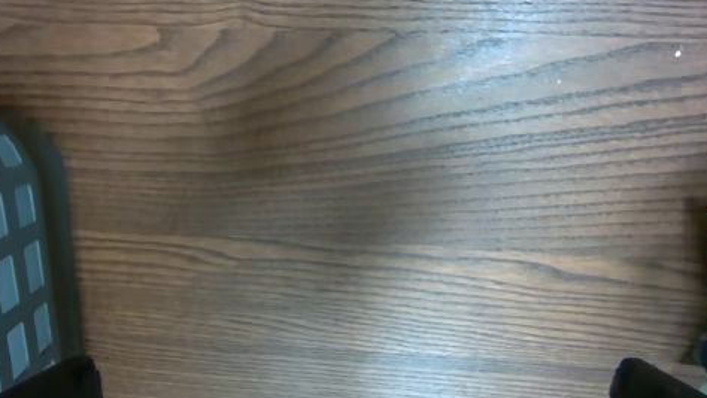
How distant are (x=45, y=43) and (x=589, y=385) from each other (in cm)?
38.6

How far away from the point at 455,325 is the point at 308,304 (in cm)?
9.3

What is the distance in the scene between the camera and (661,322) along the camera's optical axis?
0.289 m

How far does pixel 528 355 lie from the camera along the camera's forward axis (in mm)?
300

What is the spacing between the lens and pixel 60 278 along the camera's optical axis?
0.284 m

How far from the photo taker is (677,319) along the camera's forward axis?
11.35 inches

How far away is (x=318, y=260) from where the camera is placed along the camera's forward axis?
0.967 feet

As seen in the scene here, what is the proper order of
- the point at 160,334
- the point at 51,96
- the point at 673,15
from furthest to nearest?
the point at 160,334, the point at 51,96, the point at 673,15

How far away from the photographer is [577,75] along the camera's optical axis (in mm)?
259

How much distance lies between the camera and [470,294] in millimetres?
293

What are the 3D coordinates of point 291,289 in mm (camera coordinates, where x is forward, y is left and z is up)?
(301, 39, -57)

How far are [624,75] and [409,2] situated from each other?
120 mm

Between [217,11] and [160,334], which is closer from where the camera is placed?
[217,11]

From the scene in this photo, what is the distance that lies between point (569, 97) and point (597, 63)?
22 millimetres

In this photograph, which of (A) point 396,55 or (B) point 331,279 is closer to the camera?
(A) point 396,55

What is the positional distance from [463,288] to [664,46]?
0.168m

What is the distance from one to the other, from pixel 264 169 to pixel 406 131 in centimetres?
8.4

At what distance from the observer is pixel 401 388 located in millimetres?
312

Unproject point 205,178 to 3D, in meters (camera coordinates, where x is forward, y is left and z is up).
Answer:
(0.287, 0.088, 0.012)

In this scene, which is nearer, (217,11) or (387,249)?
(217,11)

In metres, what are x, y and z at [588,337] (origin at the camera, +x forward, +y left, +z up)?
(0.295, -0.144, -0.085)

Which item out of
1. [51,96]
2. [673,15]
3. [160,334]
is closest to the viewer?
[673,15]

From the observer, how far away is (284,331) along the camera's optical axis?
1.011 ft
